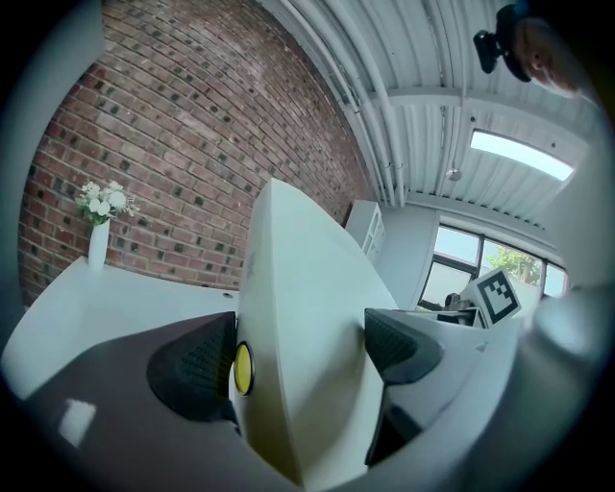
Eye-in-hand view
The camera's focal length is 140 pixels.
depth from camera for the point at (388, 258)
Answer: approx. 226cm
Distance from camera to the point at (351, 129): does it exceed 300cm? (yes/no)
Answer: no
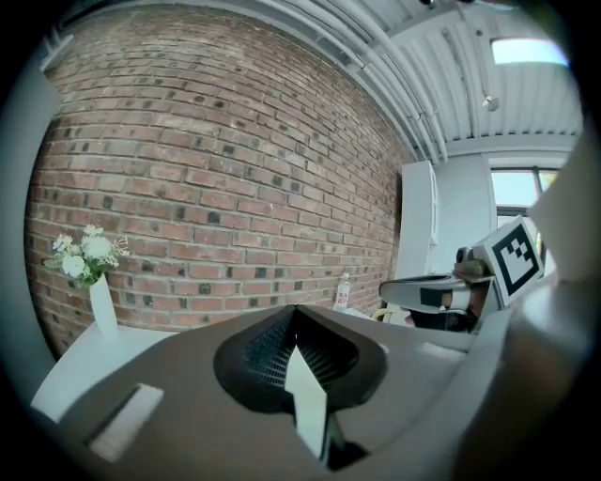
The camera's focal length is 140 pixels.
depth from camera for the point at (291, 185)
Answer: approx. 55cm
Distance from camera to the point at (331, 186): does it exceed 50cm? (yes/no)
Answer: yes
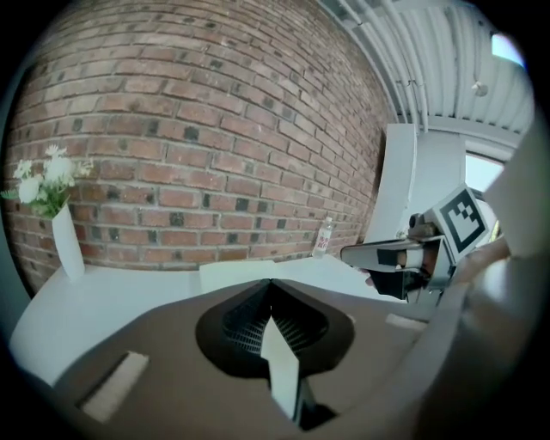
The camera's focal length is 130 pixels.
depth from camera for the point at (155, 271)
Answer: approx. 31cm
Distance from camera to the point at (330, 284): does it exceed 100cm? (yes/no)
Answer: no
